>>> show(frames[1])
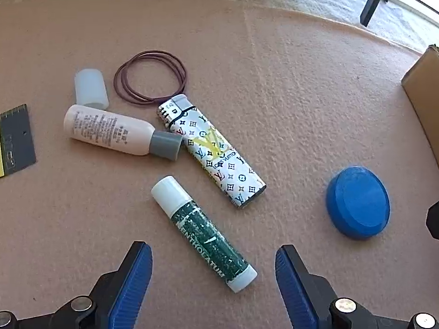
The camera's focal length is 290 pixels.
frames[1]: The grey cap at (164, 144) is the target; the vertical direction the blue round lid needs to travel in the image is up.
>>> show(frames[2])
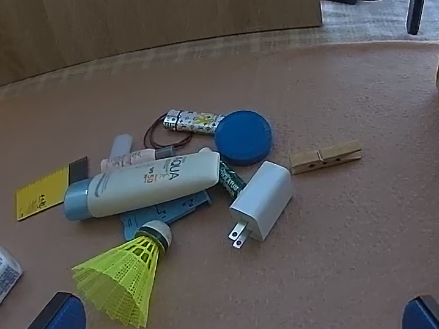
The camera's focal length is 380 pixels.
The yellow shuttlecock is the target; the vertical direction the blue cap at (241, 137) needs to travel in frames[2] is down.
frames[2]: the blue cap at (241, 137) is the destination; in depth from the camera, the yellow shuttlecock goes farther
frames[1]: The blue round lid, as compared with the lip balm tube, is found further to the right in the image.
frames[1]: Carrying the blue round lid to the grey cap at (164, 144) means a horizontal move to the left in the frame.
